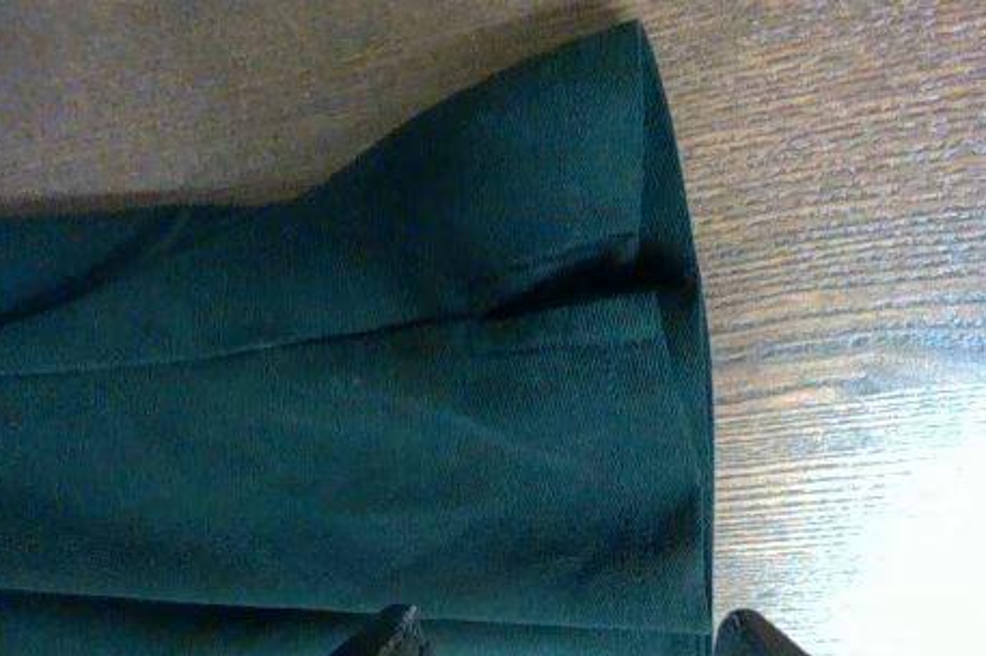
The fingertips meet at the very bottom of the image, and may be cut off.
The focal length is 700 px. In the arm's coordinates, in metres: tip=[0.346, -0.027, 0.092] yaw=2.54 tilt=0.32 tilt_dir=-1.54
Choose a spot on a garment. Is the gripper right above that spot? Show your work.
Garment: at (294, 413)
Where the gripper would land: (637, 458)
Error right in the image ≈ -0.098 m
Error up in the image ≈ 0.008 m
Image right, in the arm's axes = (cos(yaw), sin(yaw)) = (cos(2.54), sin(2.54)) = (-0.824, 0.566)
Image up, in the arm's axes = (-sin(yaw), cos(yaw)) = (-0.566, -0.824)
Move = error right × image right + error up × image up = -0.098 × (-0.824, 0.566) + 0.008 × (-0.566, -0.824) = (0.076, -0.062) m
Target = tip + move = (0.346, -0.027) + (0.076, -0.062) = (0.422, -0.089) m
Length of the move = √(0.076² + (-0.062)²) = 0.098 m
Lined up (within 0.02 m)? 0.098 ≥ 0.02, so no
